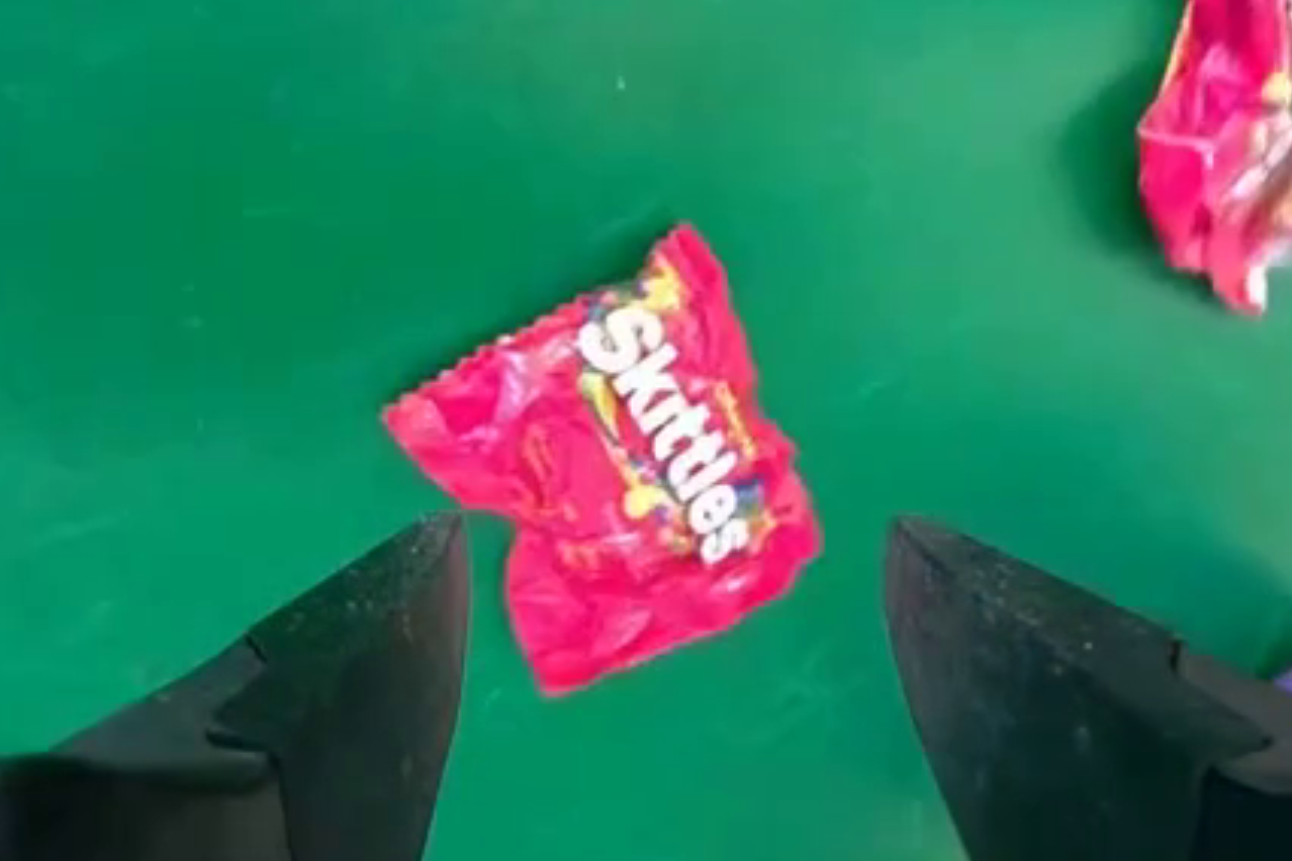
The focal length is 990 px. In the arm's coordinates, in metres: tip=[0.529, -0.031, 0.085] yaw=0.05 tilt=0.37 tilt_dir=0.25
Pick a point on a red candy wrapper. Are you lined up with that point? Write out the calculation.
Red candy wrapper: at (592, 432)
Where the gripper would land: (505, 391)
Error right in the image ≈ 0.016 m
Error up in the image ≈ -0.009 m
Image right, in the arm's axes = (cos(yaw), sin(yaw)) = (cos(0.05), sin(0.05)) = (0.999, 0.050)
Image up, in the arm's axes = (-sin(yaw), cos(yaw)) = (-0.050, 0.999)
Move = error right × image right + error up × image up = 0.016 × (0.999, 0.050) + (-0.009) × (-0.050, 0.999) = (0.016, -0.008) m
Target = tip + move = (0.529, -0.031) + (0.016, -0.008) = (0.545, -0.039) m
Length of the move = √(0.016² + (-0.008)²) = 0.018 m
Lined up (within 0.02 m)? 0.018 < 0.02, so yes
